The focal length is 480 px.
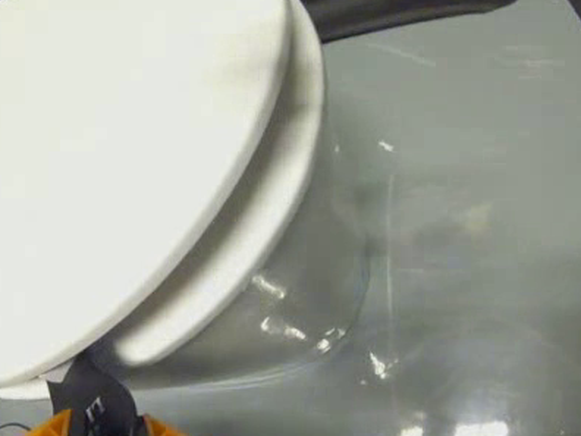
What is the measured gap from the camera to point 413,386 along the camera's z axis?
462 millimetres

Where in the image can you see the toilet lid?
[66, 153]

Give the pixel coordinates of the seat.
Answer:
(250, 188)

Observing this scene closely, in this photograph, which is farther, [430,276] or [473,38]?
[473,38]

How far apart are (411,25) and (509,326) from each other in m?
0.459

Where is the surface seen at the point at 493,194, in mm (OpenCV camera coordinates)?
(234, -30, 508)

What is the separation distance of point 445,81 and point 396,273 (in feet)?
0.929

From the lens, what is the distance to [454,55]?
590mm

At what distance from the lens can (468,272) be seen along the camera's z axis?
19.22 inches

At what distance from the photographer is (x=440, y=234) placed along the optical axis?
1.696ft

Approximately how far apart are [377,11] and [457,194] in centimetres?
34.4

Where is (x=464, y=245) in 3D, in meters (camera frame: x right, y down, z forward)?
(0.193, 0.032, 0.501)

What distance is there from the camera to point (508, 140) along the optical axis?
0.522 meters

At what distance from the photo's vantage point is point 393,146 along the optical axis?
579 mm

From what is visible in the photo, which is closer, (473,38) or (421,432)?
(421,432)

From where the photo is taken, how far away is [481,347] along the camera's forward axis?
45.2 cm

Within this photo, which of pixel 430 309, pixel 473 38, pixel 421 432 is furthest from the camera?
pixel 473 38

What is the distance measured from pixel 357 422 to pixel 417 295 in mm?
160

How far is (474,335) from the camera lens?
46.0cm
